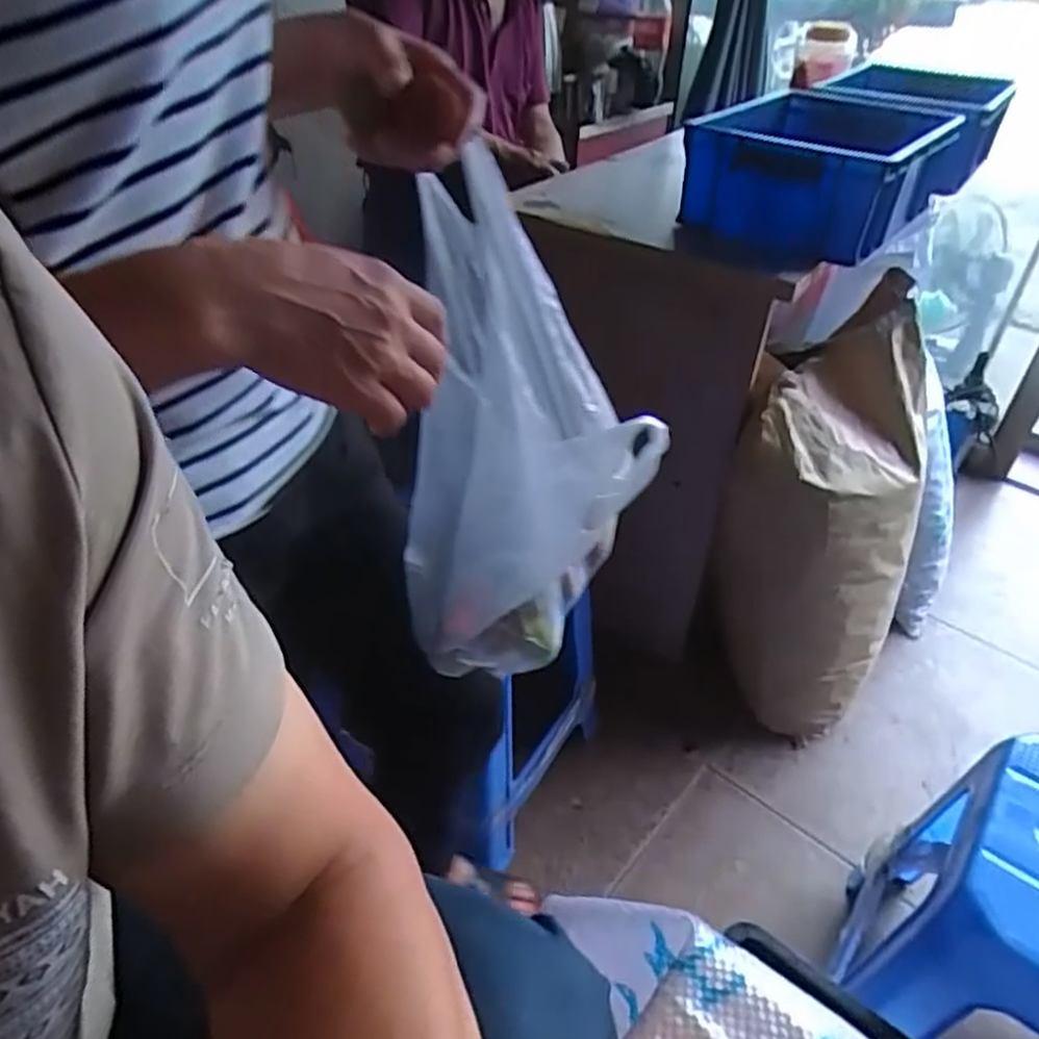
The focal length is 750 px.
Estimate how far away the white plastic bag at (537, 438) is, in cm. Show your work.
Edges: (479, 137), (459, 676)
True size ≈ 40.0 cm
Size in pixels = √((479 - 459)² + (676 - 137)²) = 539 px
Depth = focal length · true size / size in pixels = 750 · 40.0 / 539 = 55.7 cm
